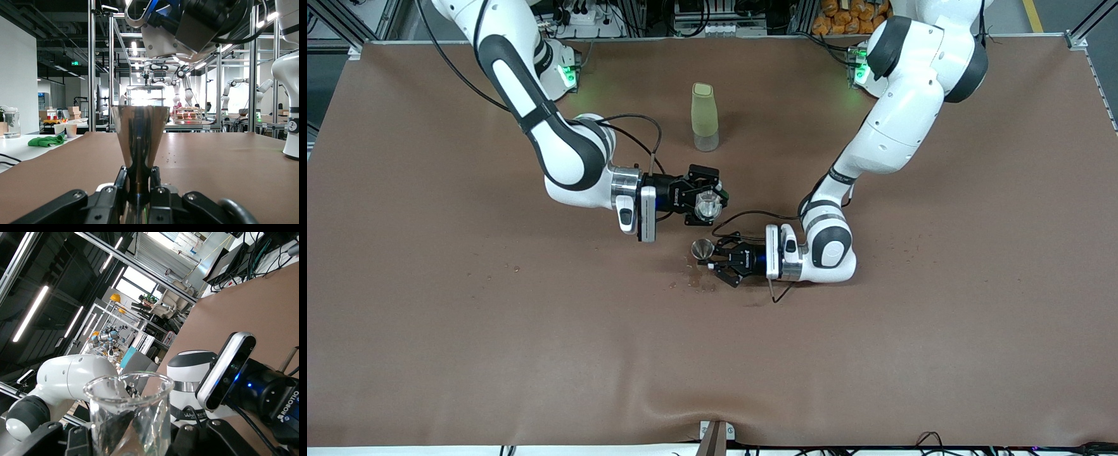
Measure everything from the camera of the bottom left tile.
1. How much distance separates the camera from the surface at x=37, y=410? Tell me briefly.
The surface at x=37, y=410 is at a depth of 39.1 cm.
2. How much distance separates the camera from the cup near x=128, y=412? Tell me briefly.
The cup near x=128, y=412 is at a depth of 8.8 cm.
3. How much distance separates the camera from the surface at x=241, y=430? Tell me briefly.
The surface at x=241, y=430 is at a depth of 41.0 cm.
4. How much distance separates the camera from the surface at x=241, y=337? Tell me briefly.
The surface at x=241, y=337 is at a depth of 17.2 cm.
